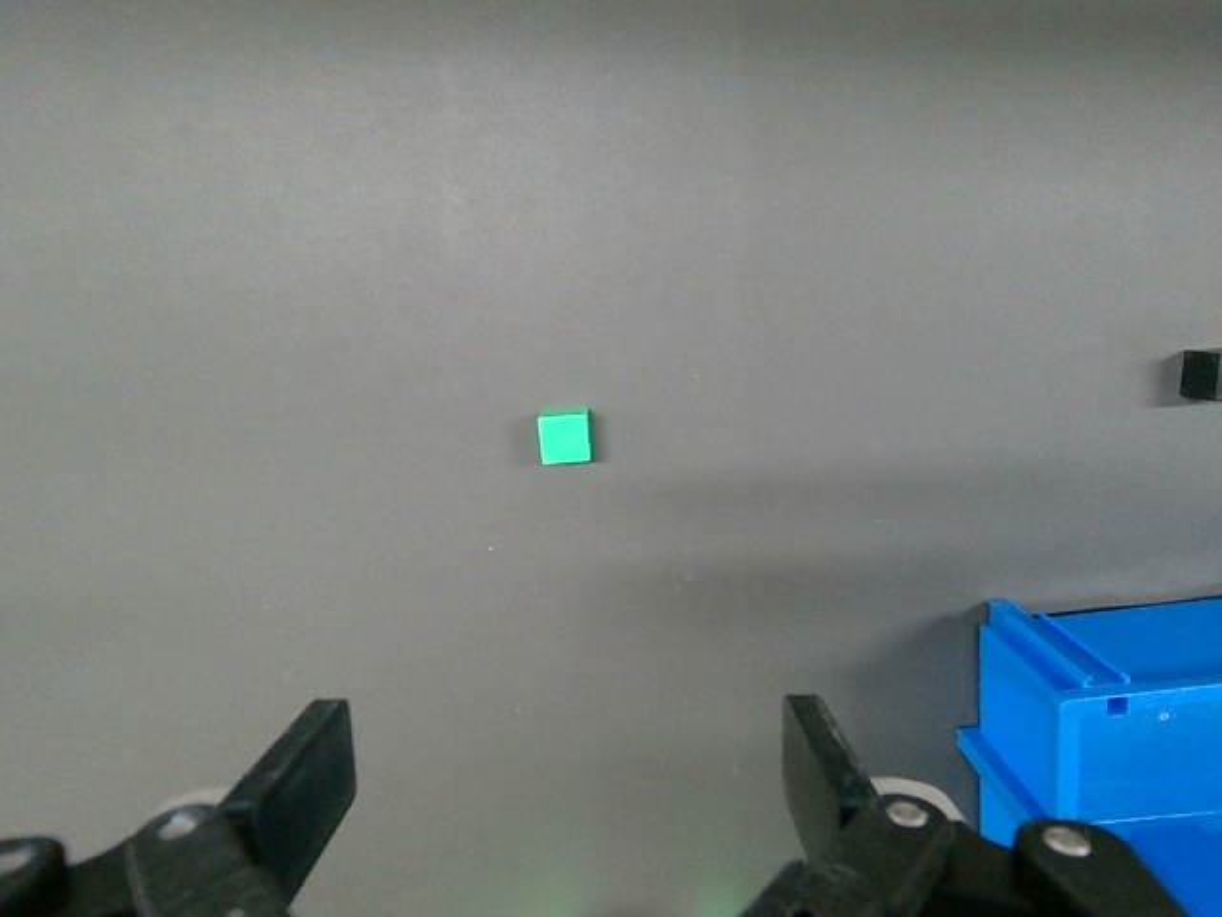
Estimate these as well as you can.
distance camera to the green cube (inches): 21
